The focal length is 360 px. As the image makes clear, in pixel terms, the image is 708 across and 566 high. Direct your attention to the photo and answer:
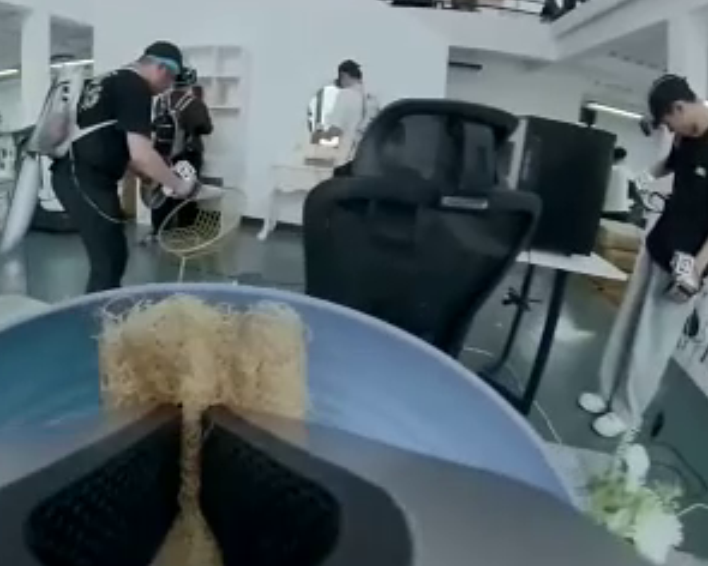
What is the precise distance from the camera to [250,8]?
2609 mm

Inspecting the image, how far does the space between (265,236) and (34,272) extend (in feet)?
6.618

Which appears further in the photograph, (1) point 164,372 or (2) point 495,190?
(2) point 495,190

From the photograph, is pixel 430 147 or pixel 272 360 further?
pixel 430 147

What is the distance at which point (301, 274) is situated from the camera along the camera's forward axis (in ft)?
8.819

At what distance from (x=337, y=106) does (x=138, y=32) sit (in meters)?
2.123

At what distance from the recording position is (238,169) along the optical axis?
10.492 ft

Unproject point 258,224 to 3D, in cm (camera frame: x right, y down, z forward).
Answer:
(-90.9, -57.0, 343.5)

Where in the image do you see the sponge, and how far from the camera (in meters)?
(200, 353), 0.099 meters

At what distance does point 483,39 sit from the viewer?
390.1cm

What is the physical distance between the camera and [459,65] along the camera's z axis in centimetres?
428.1

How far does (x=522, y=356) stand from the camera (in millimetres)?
2179

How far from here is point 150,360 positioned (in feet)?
0.313

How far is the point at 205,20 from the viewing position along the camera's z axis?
102.08 inches

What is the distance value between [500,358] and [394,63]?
8.057 feet

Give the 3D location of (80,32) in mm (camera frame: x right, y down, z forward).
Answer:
(-2849, -2883, 2629)

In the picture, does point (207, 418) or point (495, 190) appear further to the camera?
point (495, 190)

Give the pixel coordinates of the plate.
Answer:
(459,404)

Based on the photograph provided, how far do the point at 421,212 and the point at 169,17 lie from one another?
347.1 centimetres
